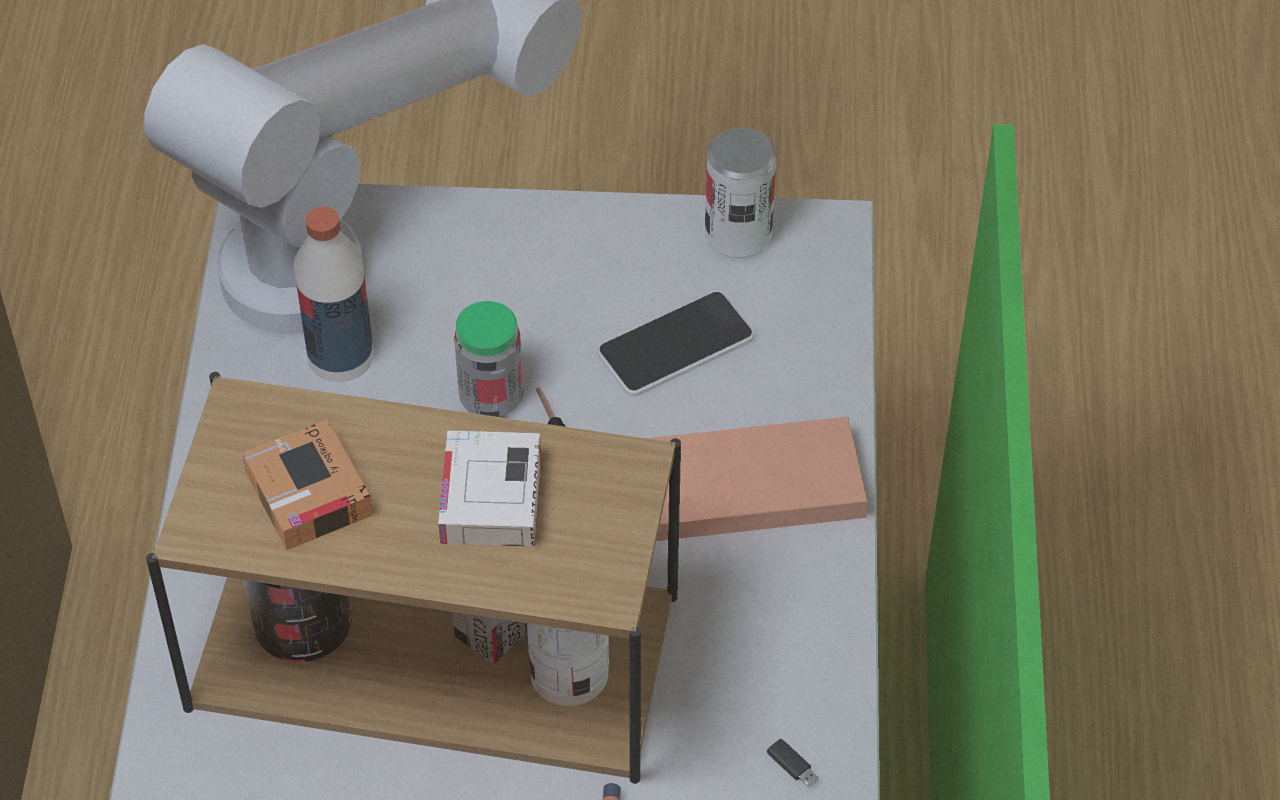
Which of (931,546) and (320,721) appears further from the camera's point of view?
(931,546)

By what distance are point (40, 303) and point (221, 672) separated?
4.166 ft

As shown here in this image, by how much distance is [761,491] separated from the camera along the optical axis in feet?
8.246

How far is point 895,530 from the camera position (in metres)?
3.350

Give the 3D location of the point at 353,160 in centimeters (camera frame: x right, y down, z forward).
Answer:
(-26.4, -22.1, 256.7)

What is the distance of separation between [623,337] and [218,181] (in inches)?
16.81

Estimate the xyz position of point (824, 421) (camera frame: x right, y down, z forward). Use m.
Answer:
(0.170, 0.020, 2.562)

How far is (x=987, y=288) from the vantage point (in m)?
2.684

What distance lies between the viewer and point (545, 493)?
2.261 meters

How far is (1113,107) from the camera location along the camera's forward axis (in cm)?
377.6

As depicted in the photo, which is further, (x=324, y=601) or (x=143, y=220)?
(x=143, y=220)

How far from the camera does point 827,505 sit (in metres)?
2.505

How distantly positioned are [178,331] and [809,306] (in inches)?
44.75

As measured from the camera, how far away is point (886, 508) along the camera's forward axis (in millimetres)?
3370

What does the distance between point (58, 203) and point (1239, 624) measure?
1.610 meters

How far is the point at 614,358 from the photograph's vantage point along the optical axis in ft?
8.630
